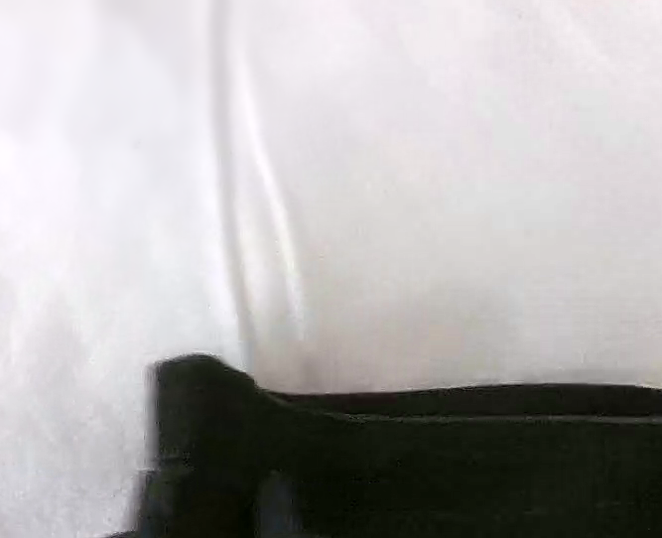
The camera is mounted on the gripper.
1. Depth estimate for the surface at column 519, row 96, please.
19 cm.
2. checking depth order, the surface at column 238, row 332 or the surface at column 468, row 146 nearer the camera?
The surface at column 238, row 332.
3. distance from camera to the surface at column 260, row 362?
15 cm.
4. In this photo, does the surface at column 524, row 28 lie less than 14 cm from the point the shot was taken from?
No.
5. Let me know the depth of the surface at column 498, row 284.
16 cm.
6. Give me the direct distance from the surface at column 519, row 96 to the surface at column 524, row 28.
3 cm.
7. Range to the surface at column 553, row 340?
15 cm.
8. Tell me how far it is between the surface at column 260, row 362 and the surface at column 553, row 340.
8 cm.
